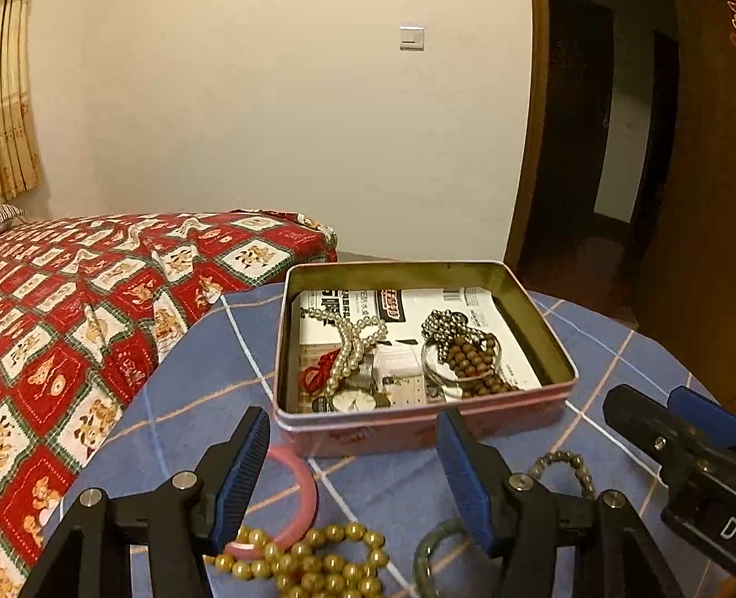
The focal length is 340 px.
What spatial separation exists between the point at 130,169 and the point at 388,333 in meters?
2.01

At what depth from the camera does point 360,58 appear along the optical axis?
1046mm

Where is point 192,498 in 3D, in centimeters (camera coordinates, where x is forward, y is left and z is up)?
(6.3, 4.1, -4.7)

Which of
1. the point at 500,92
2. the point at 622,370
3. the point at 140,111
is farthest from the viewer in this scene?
the point at 140,111

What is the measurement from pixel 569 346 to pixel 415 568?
0.788 feet

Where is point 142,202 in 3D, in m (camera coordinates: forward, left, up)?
(1.631, 1.313, 0.596)

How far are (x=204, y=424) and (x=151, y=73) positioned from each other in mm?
1853

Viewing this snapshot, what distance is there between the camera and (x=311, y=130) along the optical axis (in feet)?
4.09

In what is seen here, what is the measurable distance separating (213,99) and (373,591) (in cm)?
167.7

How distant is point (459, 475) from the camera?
0.281 feet

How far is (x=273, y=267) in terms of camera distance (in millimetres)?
408

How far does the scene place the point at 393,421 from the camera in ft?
0.59

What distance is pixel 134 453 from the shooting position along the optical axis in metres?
0.17

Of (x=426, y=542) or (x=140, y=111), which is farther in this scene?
(x=140, y=111)

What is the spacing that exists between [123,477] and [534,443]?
0.922 feet

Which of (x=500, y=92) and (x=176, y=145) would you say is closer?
(x=500, y=92)

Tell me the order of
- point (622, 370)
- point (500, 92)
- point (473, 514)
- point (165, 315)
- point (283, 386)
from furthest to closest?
point (500, 92) → point (165, 315) → point (622, 370) → point (283, 386) → point (473, 514)

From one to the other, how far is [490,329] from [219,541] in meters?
0.28

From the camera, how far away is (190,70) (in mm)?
1158

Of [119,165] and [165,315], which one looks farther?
[119,165]

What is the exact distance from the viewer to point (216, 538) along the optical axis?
0.06 m

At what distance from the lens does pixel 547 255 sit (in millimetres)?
1903

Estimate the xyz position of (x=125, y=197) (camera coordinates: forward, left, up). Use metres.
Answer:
(1.631, 1.463, 0.657)
